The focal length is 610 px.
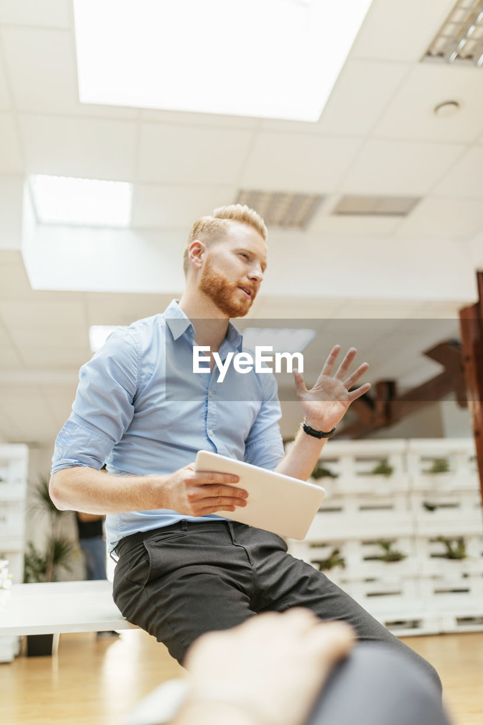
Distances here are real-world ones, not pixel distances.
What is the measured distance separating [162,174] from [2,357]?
9.63 feet

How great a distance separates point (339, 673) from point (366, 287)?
440 centimetres

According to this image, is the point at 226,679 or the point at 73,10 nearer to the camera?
the point at 226,679

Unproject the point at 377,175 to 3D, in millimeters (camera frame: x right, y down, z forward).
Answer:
(855, -1170, 3836)

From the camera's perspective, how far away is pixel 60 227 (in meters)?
4.32

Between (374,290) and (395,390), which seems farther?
(395,390)

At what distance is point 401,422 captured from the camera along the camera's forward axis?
910cm

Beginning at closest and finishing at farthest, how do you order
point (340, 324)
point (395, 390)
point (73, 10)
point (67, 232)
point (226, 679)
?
point (226, 679)
point (73, 10)
point (67, 232)
point (340, 324)
point (395, 390)

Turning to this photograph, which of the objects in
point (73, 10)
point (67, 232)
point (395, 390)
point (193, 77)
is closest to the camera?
point (73, 10)

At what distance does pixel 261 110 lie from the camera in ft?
10.6

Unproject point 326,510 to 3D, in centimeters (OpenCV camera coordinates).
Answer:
(67, 117, 483)

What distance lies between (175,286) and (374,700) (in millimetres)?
4113

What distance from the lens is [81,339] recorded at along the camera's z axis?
535 cm

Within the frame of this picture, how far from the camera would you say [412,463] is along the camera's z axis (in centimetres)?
488

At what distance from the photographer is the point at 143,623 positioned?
121cm

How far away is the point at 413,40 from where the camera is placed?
2.83 metres

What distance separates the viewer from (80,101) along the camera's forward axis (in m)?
3.10

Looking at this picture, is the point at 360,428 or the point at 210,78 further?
the point at 360,428

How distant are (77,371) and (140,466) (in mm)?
5005

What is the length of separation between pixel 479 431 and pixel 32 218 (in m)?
3.64

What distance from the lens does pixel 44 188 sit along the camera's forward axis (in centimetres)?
402

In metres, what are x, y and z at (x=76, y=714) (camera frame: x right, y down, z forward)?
(-0.69, 1.48, 2.57)

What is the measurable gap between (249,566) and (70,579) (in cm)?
980
